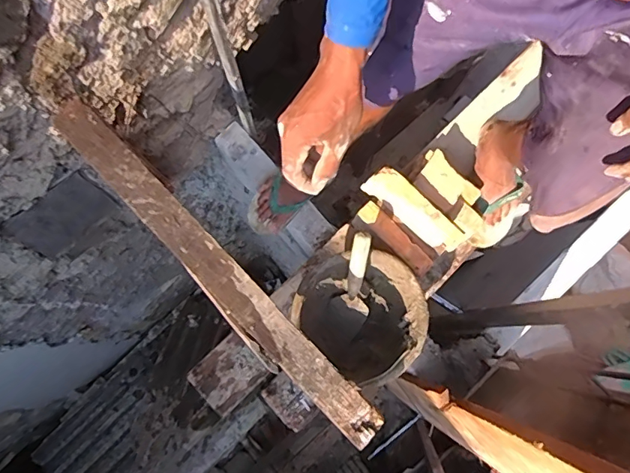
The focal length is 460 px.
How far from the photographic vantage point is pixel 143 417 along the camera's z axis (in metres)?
2.138

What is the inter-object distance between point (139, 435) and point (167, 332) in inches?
18.84

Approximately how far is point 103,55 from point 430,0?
0.489m

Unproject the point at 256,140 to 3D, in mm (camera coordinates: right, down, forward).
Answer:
(-144, -236, 1125)

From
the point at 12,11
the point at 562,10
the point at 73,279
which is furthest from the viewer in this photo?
the point at 73,279

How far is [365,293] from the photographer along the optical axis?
0.928m

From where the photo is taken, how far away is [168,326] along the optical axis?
2246 mm

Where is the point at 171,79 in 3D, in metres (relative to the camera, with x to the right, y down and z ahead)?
(-0.273, -0.298, 0.866)

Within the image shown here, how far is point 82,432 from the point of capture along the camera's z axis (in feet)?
6.920

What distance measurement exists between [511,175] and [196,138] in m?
0.741

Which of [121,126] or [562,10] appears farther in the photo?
[121,126]

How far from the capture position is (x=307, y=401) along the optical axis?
947mm

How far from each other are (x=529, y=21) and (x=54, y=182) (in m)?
0.817

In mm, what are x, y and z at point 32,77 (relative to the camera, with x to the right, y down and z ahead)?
(-403, -226, 650)

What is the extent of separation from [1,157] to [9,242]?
26.9 cm

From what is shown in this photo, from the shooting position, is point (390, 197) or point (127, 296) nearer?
point (390, 197)

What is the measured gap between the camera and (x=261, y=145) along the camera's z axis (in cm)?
113.4

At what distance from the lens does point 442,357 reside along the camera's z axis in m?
1.033

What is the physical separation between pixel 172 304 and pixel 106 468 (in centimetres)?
78.3

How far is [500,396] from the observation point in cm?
93.5

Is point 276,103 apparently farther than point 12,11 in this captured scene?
Yes

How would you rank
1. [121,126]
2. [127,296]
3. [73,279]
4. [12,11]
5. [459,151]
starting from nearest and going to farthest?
[12,11] → [121,126] → [459,151] → [73,279] → [127,296]

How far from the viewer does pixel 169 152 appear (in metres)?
1.061
